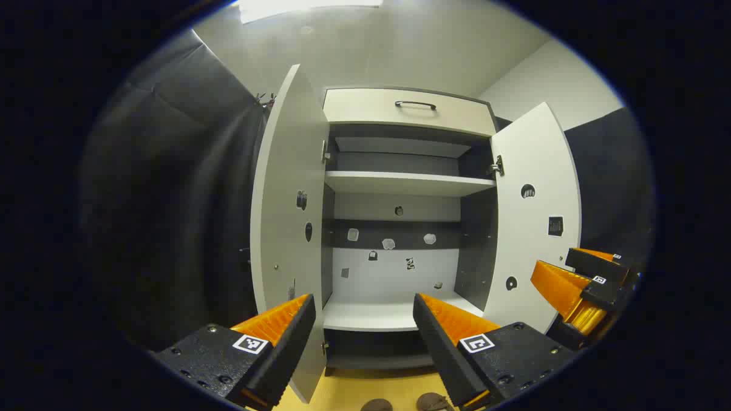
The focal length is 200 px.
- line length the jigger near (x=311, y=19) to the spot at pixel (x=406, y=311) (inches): Not in this picture
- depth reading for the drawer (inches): 18.7
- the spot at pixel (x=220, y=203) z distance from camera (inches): 22.2
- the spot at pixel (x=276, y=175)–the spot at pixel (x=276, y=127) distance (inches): 3.0
